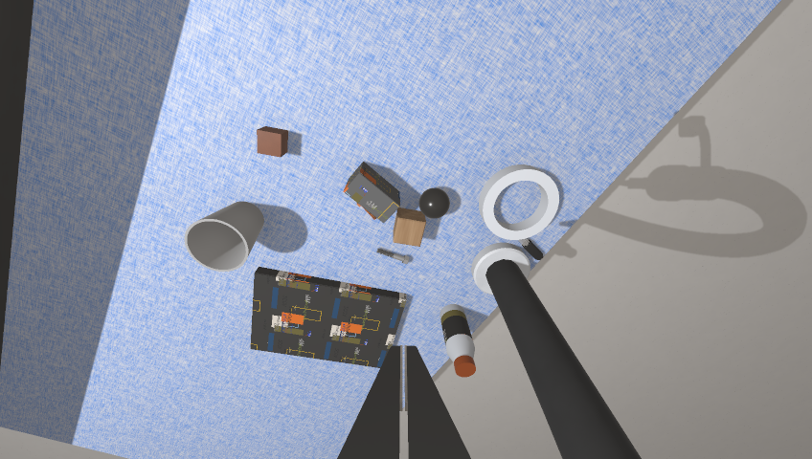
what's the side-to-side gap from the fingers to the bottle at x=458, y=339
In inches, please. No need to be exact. right: 3 in
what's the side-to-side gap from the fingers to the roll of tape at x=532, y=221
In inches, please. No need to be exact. right: 7 in
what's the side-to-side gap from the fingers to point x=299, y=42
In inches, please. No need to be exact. left: 5 in
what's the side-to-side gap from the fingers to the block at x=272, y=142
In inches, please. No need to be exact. left: 6 in
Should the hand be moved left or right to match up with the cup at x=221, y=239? left
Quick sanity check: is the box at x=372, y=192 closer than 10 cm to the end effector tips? no
